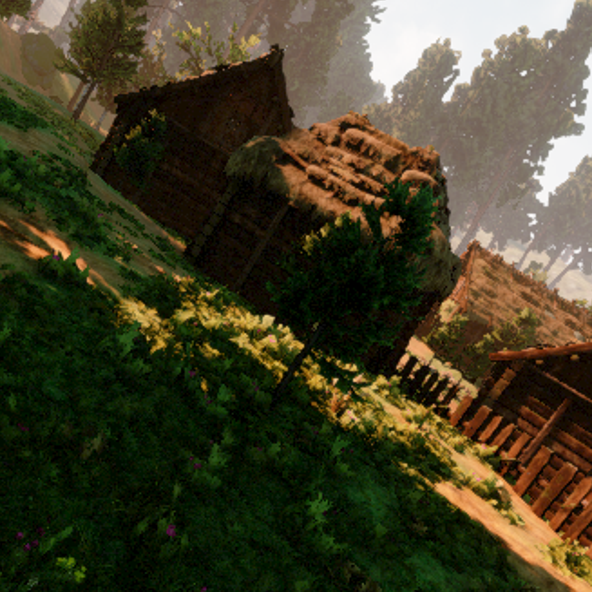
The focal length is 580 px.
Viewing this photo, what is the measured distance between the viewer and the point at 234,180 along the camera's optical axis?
17655mm

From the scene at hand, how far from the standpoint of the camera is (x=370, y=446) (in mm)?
9434

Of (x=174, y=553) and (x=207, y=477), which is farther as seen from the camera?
(x=207, y=477)

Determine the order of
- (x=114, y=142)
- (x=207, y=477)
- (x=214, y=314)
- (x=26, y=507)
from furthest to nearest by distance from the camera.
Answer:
(x=114, y=142) → (x=214, y=314) → (x=207, y=477) → (x=26, y=507)

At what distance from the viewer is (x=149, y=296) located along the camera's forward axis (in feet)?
32.2

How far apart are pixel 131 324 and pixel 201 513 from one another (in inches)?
134

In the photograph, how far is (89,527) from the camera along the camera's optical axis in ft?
12.4

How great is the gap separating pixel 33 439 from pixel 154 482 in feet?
3.35

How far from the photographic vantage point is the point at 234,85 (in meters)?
23.3

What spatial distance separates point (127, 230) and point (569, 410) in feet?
45.8

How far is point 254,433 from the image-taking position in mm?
7010

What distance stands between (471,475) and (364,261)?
5.37m

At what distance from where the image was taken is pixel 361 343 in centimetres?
877

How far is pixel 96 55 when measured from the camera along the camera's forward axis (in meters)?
36.8

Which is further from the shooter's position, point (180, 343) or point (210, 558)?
point (180, 343)

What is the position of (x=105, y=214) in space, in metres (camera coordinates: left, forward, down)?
(4.94, 14.51, -2.08)

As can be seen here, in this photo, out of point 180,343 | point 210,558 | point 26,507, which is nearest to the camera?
point 26,507

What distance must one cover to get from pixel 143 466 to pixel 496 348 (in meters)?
39.0

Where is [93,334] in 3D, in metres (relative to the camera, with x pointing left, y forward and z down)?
(2.53, 6.89, 0.48)

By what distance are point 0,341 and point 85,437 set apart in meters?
1.23

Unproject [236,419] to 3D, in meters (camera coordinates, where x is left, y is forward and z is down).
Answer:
(0.78, 7.19, 1.56)

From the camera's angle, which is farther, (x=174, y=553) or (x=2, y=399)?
(x=2, y=399)

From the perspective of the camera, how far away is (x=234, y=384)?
8.20 meters
